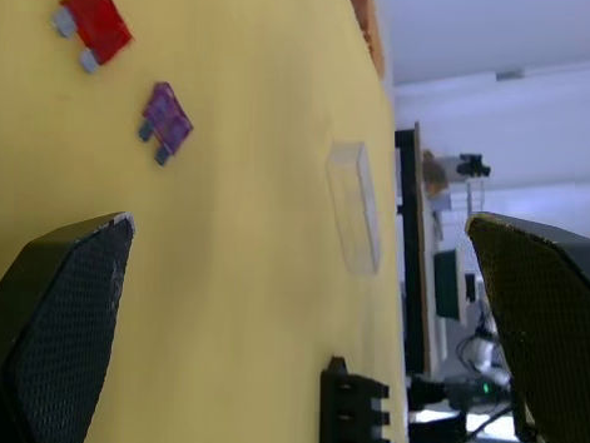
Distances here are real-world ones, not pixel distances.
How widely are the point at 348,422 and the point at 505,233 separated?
20.8 centimetres

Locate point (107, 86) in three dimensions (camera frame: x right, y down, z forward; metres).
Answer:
(-0.046, -0.033, 0.116)

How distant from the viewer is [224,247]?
0.173 metres

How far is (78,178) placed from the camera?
0.347 ft

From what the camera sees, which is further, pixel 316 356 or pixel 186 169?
pixel 316 356

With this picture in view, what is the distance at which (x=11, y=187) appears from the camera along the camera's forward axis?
0.089 meters

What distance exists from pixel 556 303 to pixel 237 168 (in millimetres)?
131

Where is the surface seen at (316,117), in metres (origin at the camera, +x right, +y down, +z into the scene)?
(0.013, -0.066, 0.311)

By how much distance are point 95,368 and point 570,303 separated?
0.072 meters

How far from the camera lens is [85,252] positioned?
7.4 cm

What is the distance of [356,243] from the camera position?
354mm

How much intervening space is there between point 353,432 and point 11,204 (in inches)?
9.01

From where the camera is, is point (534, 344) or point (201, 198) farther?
point (201, 198)

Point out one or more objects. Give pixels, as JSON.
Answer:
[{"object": "clear cover", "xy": [355, 205]}]

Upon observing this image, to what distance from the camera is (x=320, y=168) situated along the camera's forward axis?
0.314 metres

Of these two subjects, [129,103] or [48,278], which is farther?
[129,103]

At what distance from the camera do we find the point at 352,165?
1.055 ft

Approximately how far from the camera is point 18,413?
0.057 metres
